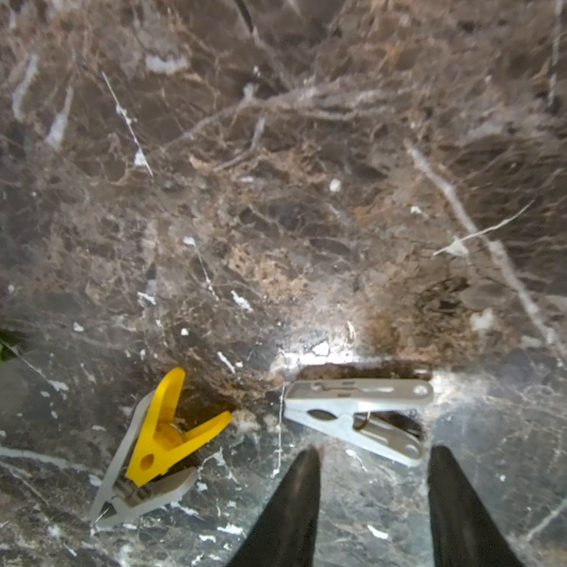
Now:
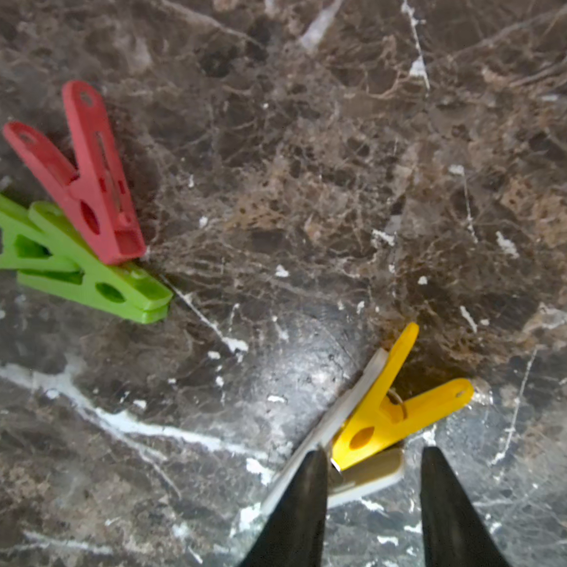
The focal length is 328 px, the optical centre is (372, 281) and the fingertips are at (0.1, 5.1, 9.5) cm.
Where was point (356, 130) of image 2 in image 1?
[105, 211]
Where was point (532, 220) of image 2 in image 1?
[256, 280]
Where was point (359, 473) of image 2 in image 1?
[157, 488]
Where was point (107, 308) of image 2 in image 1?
out of view
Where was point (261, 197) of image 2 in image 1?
[48, 268]
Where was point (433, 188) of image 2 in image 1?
[175, 257]
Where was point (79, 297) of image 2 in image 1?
out of view
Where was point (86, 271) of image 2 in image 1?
out of view
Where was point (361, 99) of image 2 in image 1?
[103, 186]
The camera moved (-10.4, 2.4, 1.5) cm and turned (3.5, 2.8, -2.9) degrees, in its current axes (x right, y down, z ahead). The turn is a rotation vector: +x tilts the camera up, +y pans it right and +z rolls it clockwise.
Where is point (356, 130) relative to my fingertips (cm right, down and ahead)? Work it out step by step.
Match in image 1: (105, 211)
Lens distortion: small
Corrected for the turn = (105, 211) rotated by (-3.5, -2.8, 2.9) degrees = (84, 215)
Shift in x = 84 - 356 = -272 px
Pixels from centre = 84 - 372 = -288 px
Depth = (focal length · move right - pixels from centre · move ahead) / shift = (328 · (-10.4) - (-288) · 1.5) / (-272) = (-3411.2 - (-432)) / (-272) = -2979.2 / (-272) = 11.0 cm
Right of the camera ≈ -0.5 cm
Down from the camera ≈ -4.7 cm
Offset = (right, down, depth) - fingertips = (-0.5, -4.7, 11.0) - (0.1, 5.1, 9.5) = (-0.6, -9.8, 1.5) cm
Between the fingers? no
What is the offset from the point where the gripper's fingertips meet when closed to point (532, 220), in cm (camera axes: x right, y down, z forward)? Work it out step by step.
Match in image 1: (256, 280)
Lens distortion: small
Corrected for the turn = (256, 280) rotated by (-3.5, -2.8, 2.9) degrees = (237, 294)
Shift in x = 237 - 532 = -295 px
Pixels from centre = 237 - 372 = -135 px
Depth = (focal length · move right - pixels from centre · move ahead) / shift = (328 · (-10.4) - (-135) · 1.5) / (-295) = (-3411.2 - (-202.5)) / (-295) = -3208.7 / (-295) = 10.9 cm
Right of the camera = (x - centre x) · depth / focal length = (532 - 372) · 10.9 / 328 = 5.3 cm
Down from the camera = (y - centre y) · depth / focal length = (220 - 281) · 10.9 / 328 = -2.0 cm
Offset = (right, down, depth) - fingertips = (5.3, -2.0, 10.9) - (0.1, 5.1, 9.5) = (5.2, -7.1, 1.4) cm
Between the fingers? no
